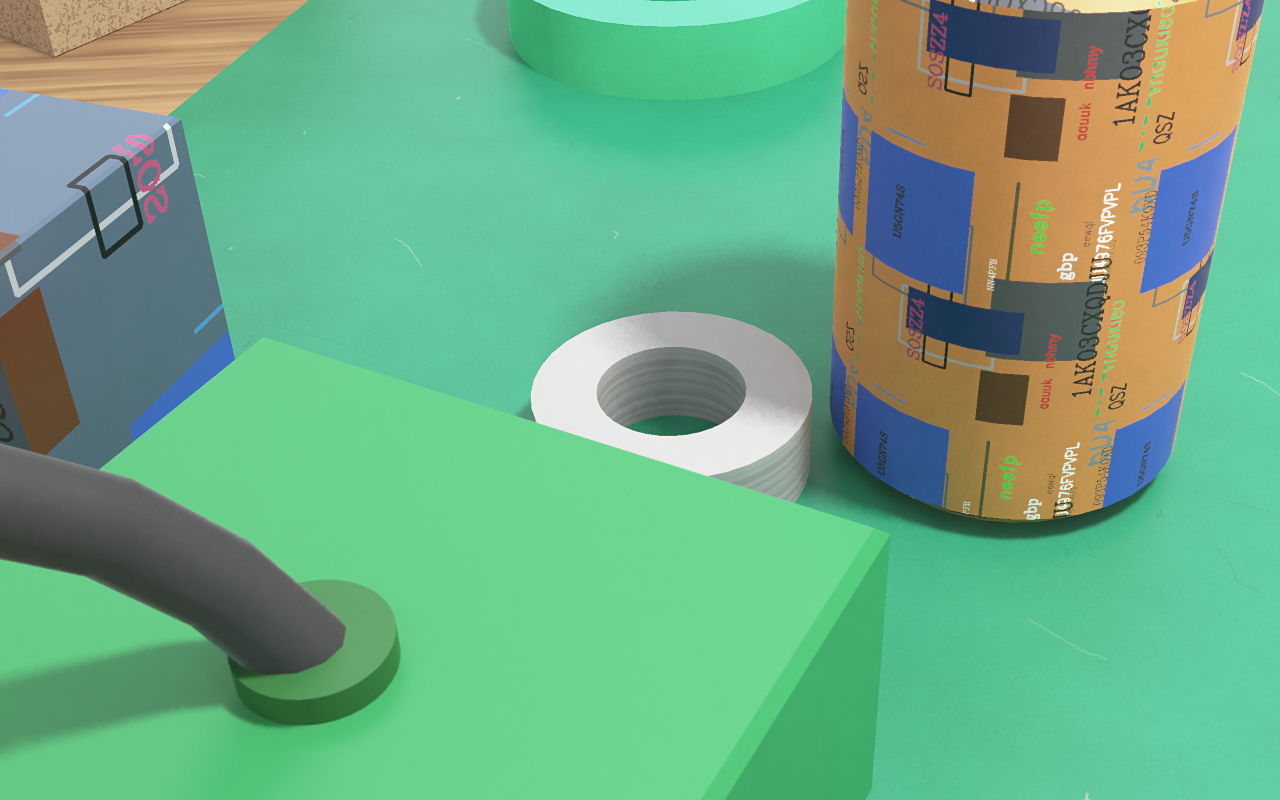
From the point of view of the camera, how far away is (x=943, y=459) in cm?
33.0

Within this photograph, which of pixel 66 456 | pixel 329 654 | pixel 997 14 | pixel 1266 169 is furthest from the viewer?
pixel 1266 169

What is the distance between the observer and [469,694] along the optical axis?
22.4cm

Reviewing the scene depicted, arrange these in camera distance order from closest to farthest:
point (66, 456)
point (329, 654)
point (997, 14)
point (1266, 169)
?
1. point (329, 654)
2. point (997, 14)
3. point (66, 456)
4. point (1266, 169)

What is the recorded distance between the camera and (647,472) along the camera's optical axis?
0.261 meters

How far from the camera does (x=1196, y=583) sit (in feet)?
1.068

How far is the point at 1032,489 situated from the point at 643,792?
146mm

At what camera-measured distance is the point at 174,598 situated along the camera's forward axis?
0.209 metres

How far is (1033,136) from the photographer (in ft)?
0.928

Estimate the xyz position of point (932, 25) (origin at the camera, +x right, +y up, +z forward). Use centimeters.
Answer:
(5.0, 6.4, 28.1)

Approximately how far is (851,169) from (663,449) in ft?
0.222

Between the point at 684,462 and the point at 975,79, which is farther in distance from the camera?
the point at 684,462

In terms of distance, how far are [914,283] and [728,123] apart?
0.188 meters

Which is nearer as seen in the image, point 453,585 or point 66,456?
point 453,585

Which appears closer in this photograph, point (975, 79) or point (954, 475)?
point (975, 79)

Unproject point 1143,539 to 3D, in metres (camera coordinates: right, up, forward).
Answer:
(0.103, -0.028, 0.336)

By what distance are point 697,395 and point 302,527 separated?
0.136 metres

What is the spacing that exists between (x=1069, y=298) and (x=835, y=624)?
0.319 ft

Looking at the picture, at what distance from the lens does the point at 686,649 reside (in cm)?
22.9

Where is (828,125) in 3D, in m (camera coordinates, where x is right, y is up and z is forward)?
(0.055, 0.081, 0.485)

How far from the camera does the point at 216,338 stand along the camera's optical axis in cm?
36.6

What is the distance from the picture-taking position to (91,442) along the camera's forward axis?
0.331m

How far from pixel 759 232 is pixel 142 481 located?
0.706 feet
